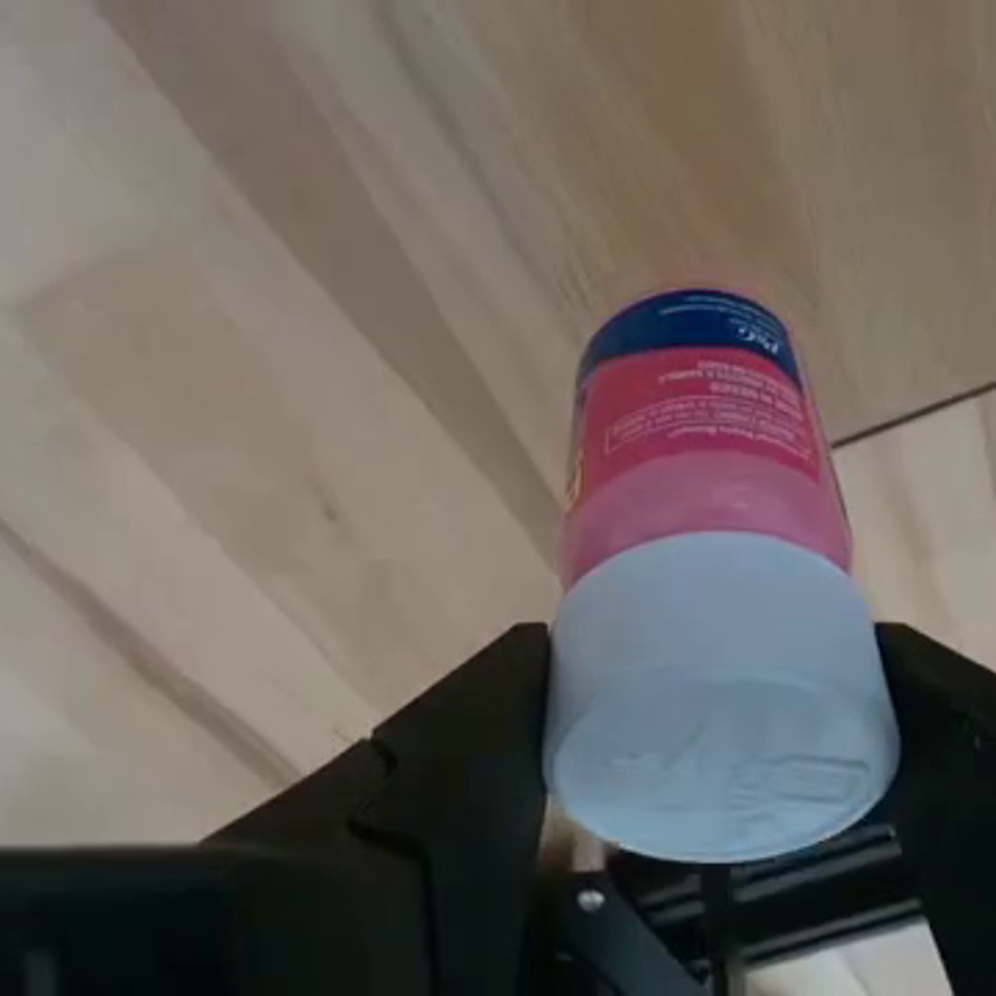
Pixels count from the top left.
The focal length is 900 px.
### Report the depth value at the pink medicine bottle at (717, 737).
0.089m, roughly.

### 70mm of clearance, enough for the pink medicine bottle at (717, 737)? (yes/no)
yes

